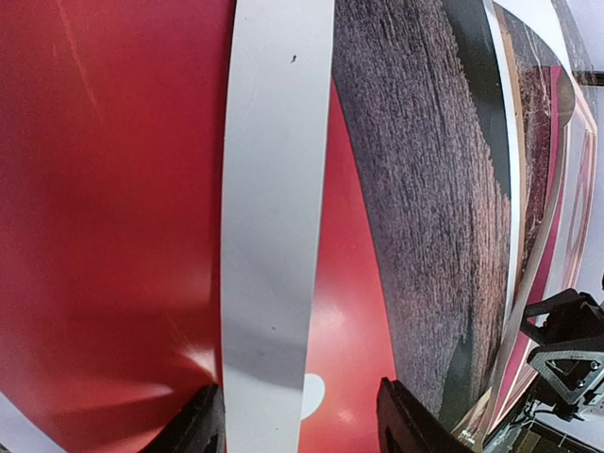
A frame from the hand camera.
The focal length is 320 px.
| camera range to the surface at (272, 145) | 85 mm |
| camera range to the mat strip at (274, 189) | 87 mm |
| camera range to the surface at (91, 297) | 69 mm |
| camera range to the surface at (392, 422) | 76 mm |
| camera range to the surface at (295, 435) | 114 mm |
